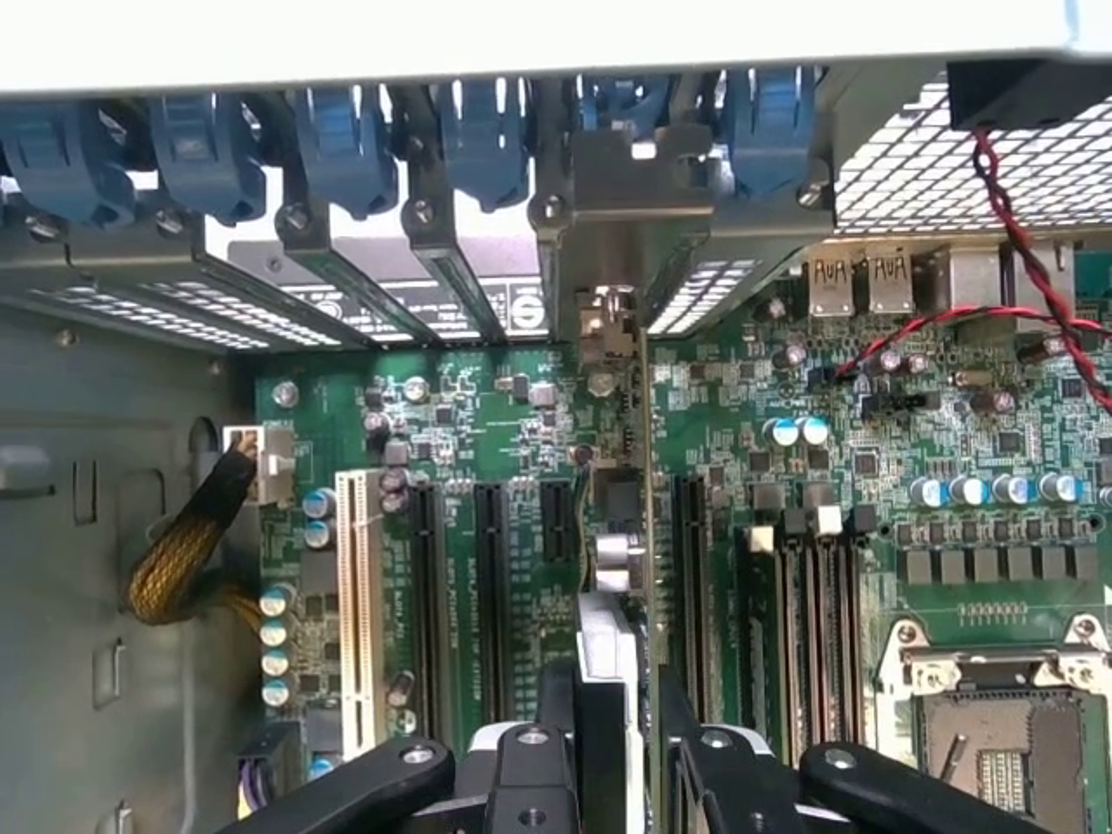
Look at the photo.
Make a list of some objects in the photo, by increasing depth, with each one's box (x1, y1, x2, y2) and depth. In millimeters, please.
blue plastic latch: [723, 66, 815, 198], 93 mm
blue plastic latch: [436, 78, 528, 212], 94 mm
blue plastic latch: [0, 101, 136, 229], 95 mm
blue plastic latch: [148, 94, 266, 226], 95 mm
blue plastic latch: [295, 85, 398, 219], 96 mm
blue plastic latch: [580, 76, 671, 141], 98 mm
black yellow cable bundle: [125, 433, 261, 631], 149 mm
cylindrical capacitor: [771, 342, 808, 370], 205 mm
cylindrical capacitor: [386, 671, 415, 709], 208 mm
cylindrical capacitor: [261, 650, 290, 678], 208 mm
black memory slot: [672, 474, 712, 719], 208 mm
cylindrical capacitor: [970, 389, 1016, 415], 208 mm
cylindrical capacitor: [949, 476, 989, 506], 209 mm
cylindrical capacitor: [1039, 473, 1081, 504], 209 mm
cylindrical capacitor: [796, 415, 829, 447], 209 mm
cylindrical capacitor: [992, 474, 1030, 506], 210 mm
cylindrical capacitor: [763, 417, 799, 448], 210 mm
cylindrical capacitor: [909, 476, 943, 509], 210 mm
cylindrical capacitor: [302, 488, 335, 520], 210 mm
black memory slot: [473, 483, 514, 723], 211 mm

